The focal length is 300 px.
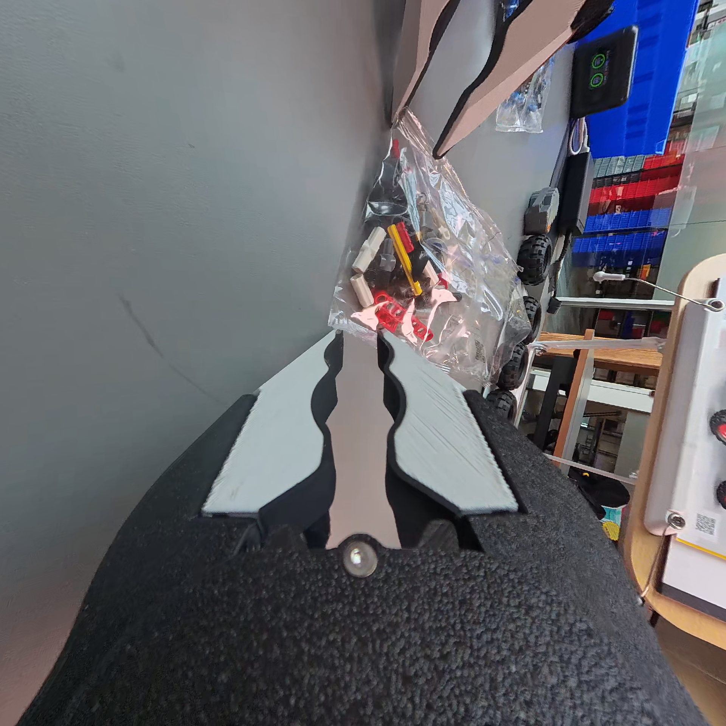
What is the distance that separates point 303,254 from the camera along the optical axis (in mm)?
132

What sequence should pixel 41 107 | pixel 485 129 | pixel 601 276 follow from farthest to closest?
1. pixel 601 276
2. pixel 485 129
3. pixel 41 107

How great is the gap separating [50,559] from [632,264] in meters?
5.335

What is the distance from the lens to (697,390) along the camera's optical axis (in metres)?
0.255

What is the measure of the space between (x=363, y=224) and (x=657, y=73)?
57.7 centimetres

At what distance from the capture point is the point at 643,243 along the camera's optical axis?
3.692 m

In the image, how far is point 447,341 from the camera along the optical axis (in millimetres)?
216

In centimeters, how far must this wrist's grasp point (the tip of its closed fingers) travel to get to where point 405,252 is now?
4.9

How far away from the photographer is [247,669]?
1.59 inches

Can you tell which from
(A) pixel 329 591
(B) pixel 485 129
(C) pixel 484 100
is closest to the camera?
(A) pixel 329 591

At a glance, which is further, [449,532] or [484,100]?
[484,100]

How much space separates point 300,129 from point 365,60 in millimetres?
56

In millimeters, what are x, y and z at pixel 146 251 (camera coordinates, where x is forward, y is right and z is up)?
(90, -64, 33)

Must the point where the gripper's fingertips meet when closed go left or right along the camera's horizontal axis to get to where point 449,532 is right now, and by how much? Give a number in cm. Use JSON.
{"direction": "right", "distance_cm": 1.7}

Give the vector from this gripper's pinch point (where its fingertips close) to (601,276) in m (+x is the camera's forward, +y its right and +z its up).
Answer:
(3.616, 2.945, 1.050)

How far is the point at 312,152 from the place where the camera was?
126 mm

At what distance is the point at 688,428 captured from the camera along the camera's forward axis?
9.81 inches

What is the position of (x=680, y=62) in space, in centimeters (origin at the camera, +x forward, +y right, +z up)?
(39.6, 41.2, 39.0)

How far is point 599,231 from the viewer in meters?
4.052

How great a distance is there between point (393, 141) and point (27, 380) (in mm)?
180

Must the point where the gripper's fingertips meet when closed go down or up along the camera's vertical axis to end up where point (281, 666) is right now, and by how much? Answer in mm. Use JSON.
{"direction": "down", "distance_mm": 55}

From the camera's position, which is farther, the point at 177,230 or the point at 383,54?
the point at 383,54

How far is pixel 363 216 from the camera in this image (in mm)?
155

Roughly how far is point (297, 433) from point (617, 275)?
4715 millimetres

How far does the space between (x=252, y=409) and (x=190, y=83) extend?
3.91 inches

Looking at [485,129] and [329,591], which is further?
[485,129]

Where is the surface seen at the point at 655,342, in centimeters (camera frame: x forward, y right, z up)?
(31.3, 30.1, 2.2)
